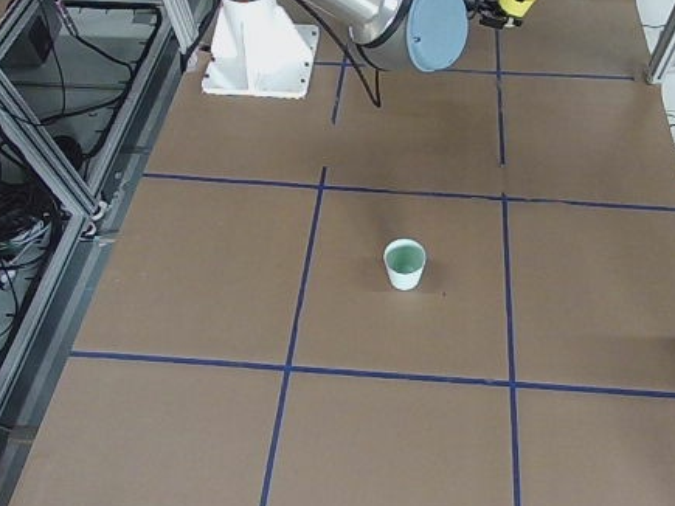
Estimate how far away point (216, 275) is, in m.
1.128
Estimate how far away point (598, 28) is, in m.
1.574
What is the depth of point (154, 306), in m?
1.092
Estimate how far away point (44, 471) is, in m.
0.928
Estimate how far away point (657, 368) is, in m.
1.024
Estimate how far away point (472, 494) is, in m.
0.908
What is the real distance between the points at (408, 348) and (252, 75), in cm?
76.9
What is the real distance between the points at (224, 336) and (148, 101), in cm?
182.4
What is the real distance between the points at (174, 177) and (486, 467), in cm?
87.0
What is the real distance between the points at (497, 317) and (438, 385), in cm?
17.5
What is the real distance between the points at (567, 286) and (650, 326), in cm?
16.5
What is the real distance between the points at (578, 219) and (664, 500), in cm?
53.5
